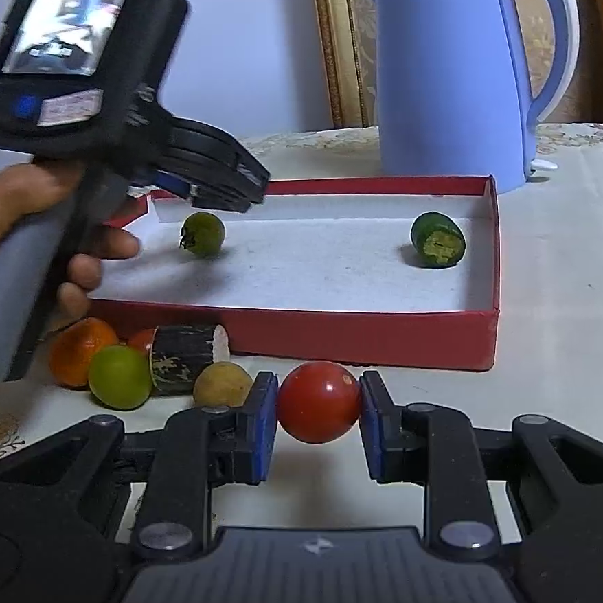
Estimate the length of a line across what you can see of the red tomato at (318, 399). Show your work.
Physical size ≈ 2.2 cm
Edge pixels: (318, 361), (318, 443)
Size in the image = 443 - 361 = 82 px
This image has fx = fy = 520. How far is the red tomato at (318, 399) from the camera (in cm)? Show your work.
Distance = focal length * physical size / size in the image = 520 * 2.2 / 82 = 14.0 cm
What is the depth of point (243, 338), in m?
0.27
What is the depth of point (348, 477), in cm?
18.7
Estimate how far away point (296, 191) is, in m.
0.43
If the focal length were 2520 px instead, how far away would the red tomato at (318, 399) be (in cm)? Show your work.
Distance = focal length * physical size / size in the image = 2520 * 2.2 / 82 = 67.6 cm
